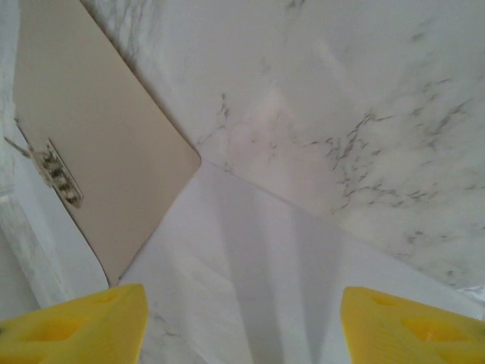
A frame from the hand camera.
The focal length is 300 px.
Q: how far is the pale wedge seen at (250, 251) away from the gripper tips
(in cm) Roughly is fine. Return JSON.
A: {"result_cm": 12}
